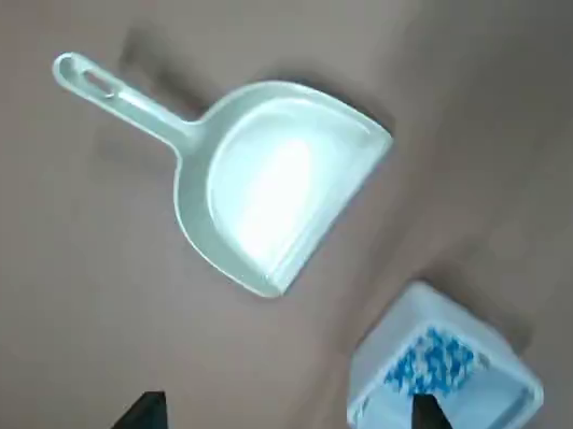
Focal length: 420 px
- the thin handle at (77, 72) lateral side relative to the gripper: left
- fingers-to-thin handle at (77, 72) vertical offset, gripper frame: up by 0.196 metres
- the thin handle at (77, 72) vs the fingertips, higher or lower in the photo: higher
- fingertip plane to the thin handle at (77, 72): 0.245 metres
